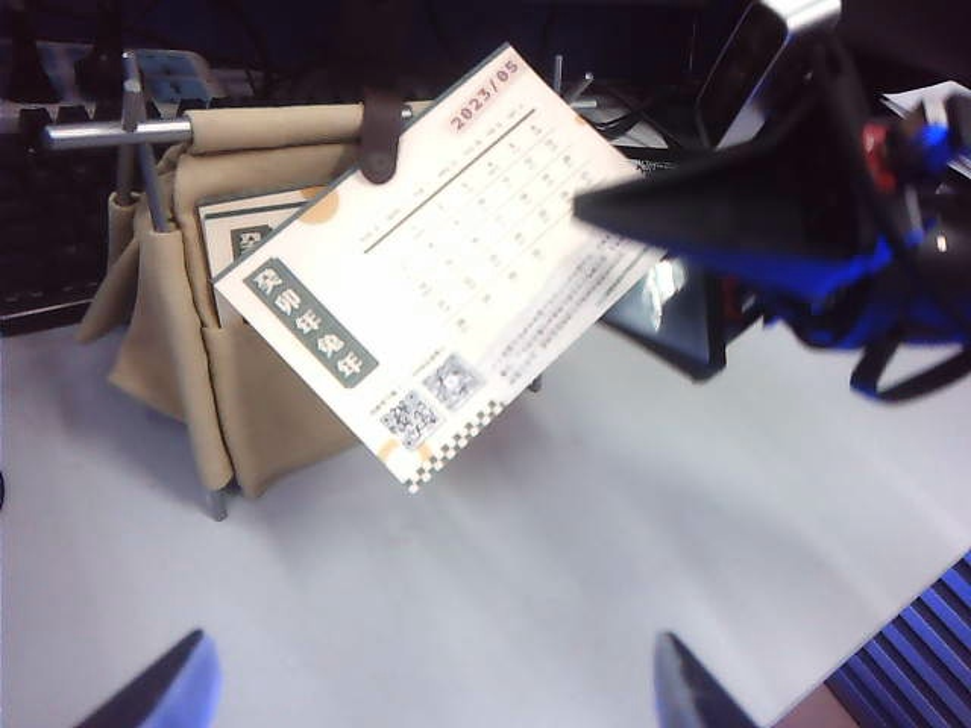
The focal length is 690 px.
How close are the fingertips to the brown strap at [383, 135], distance-wise?
198 millimetres
